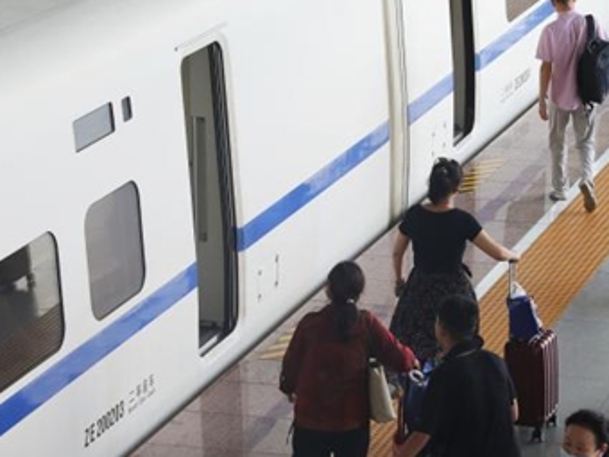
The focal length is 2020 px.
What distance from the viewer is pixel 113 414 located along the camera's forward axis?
344 inches

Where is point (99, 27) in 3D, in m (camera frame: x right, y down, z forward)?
(-0.87, -0.85, 8.63)

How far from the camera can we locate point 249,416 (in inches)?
430

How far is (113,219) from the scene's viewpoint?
8.70 m

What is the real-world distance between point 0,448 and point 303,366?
4.30 ft

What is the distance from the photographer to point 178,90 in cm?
916

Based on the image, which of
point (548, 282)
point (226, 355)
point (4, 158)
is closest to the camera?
point (4, 158)

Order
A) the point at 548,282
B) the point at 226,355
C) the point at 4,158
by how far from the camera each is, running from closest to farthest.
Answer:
1. the point at 4,158
2. the point at 226,355
3. the point at 548,282

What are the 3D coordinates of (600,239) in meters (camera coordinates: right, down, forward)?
(1.94, 0.07, 13.13)

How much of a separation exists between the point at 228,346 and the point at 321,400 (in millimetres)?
1484

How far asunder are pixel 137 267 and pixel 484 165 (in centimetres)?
685

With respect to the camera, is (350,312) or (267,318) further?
(267,318)

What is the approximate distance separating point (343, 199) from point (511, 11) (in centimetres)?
311

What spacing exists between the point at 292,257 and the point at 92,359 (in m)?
2.25

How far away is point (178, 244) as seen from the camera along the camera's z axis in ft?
30.3

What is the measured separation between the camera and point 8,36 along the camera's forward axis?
8.14 metres

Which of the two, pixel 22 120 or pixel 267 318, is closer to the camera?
pixel 22 120

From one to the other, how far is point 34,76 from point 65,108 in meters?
0.23

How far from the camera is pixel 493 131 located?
45.1 ft

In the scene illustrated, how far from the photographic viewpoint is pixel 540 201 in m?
14.2

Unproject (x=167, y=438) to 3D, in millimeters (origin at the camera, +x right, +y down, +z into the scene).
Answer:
(-721, 1104, 10660)

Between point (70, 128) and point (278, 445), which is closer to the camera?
point (70, 128)

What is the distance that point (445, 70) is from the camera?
12.5 metres
